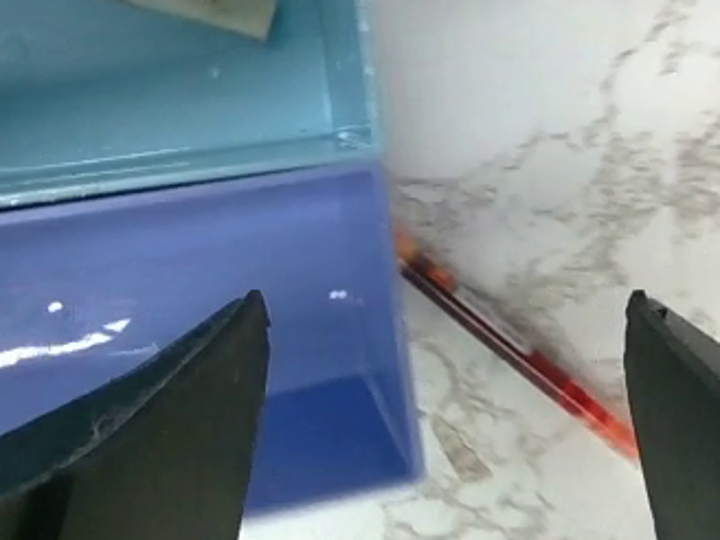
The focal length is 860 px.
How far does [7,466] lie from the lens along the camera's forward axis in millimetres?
86

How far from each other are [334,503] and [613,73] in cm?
15.5

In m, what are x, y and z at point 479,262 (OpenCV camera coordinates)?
(0.037, -0.002, 0.264)

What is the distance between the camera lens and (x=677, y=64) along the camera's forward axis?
0.26m

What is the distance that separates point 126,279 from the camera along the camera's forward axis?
0.823ft

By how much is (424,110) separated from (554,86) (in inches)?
1.65

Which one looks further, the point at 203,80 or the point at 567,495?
the point at 567,495

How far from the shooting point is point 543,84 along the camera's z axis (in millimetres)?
258

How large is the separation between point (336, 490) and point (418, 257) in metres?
0.08

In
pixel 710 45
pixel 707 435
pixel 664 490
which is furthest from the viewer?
pixel 710 45

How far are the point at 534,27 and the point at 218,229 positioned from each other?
0.369ft

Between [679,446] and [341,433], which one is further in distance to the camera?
[341,433]

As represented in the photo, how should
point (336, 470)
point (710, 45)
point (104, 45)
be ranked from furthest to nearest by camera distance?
point (710, 45)
point (104, 45)
point (336, 470)

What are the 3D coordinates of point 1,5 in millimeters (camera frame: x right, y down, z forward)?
(-95, -71, 234)

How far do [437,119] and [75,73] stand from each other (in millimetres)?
102

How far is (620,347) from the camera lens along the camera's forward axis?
275 millimetres

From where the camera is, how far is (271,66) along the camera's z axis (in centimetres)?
24.6

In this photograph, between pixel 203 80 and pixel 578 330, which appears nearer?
pixel 203 80

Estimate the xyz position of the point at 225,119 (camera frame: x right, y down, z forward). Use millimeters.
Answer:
(-38, -43, 247)

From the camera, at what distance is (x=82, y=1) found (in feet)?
0.78

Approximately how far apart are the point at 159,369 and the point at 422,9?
0.17 m

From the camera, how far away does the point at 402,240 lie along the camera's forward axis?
25.9 centimetres

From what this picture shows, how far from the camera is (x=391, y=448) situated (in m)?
0.21
